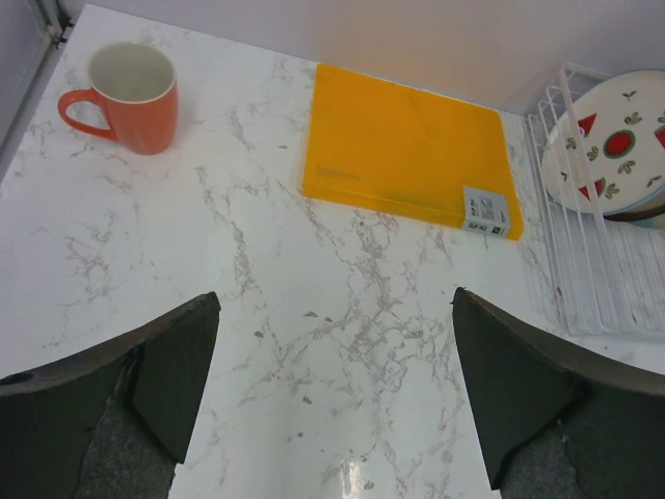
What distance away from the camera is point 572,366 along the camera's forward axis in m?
0.079

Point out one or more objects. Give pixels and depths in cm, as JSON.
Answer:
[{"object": "fruit plate", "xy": [613, 140], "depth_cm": 56.4}]

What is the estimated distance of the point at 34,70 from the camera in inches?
20.88

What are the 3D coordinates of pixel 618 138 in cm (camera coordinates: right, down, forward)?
(39.0, -15.6, 55.9)

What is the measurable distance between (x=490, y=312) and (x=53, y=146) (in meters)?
0.522

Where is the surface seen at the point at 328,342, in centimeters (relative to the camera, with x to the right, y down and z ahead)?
(-1.0, 10.2, 45.5)

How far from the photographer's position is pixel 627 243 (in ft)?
2.115

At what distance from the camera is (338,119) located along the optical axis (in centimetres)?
57.7

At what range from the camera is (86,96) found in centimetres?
39.5

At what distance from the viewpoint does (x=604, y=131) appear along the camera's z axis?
0.577 metres

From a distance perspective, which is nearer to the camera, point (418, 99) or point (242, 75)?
point (242, 75)

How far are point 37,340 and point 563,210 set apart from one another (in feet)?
2.151

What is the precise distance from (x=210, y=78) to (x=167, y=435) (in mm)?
547

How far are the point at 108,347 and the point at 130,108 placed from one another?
37.5 centimetres

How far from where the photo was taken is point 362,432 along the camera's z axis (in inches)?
16.77

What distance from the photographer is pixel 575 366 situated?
0.260ft

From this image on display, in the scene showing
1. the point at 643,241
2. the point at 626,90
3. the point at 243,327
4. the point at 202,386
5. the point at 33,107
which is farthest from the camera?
the point at 643,241

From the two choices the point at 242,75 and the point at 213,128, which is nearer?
the point at 213,128
